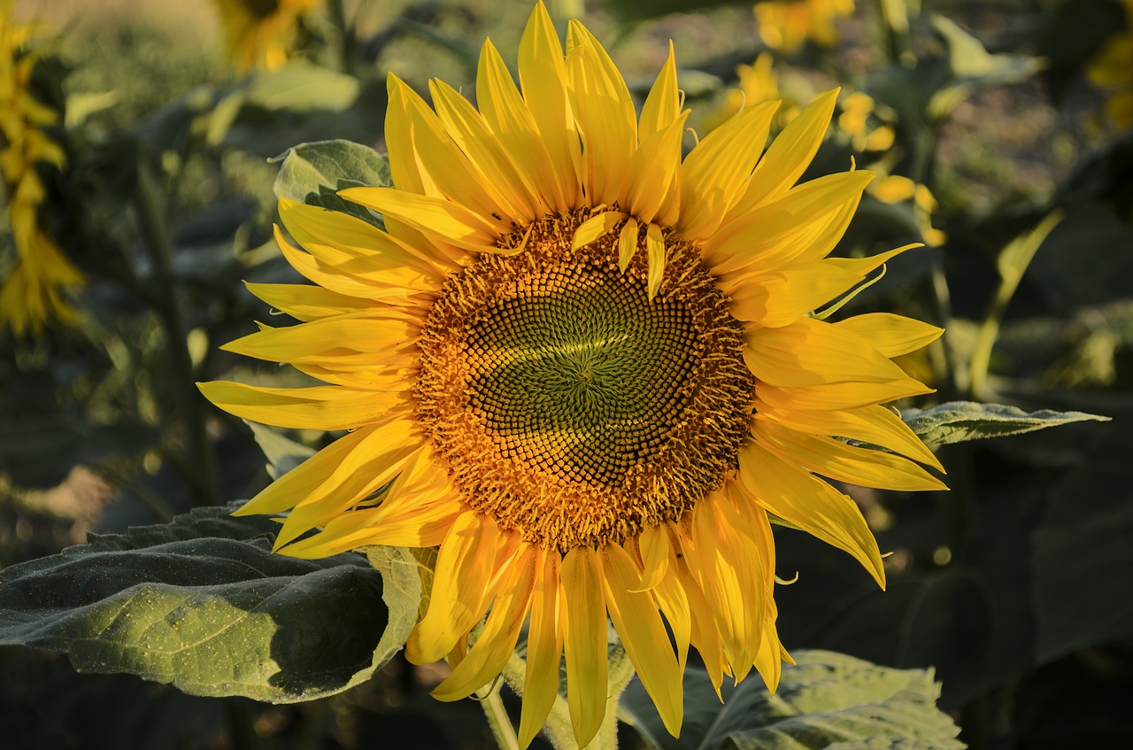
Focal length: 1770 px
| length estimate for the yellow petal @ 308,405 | 69 mm |
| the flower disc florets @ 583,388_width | 106 mm |
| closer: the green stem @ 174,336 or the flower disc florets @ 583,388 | the flower disc florets |
